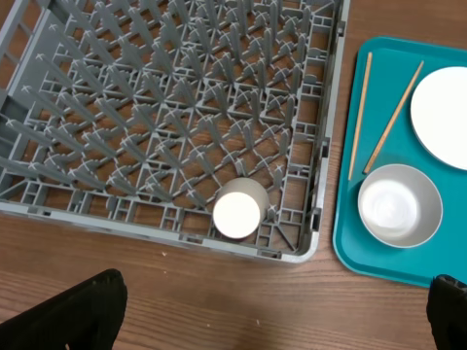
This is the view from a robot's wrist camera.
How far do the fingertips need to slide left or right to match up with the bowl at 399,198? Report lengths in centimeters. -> 18.7 centimeters to the right, more or less.
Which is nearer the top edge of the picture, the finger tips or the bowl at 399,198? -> The bowl at 399,198 is nearer the top of the picture than the finger tips.
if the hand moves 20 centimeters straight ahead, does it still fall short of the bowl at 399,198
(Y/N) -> Y
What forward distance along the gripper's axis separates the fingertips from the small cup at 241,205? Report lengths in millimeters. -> Around 249 millimeters to go.
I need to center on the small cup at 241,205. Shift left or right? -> The answer is left.
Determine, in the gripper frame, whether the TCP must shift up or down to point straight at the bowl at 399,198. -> In the gripper's frame, the vertical direction toward the bowl at 399,198 is down.
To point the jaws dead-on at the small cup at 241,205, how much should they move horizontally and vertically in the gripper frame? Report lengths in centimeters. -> It's 4.3 centimeters to the left and 12.4 centimeters down in the gripper's frame.
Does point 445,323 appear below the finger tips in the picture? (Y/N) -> Y.
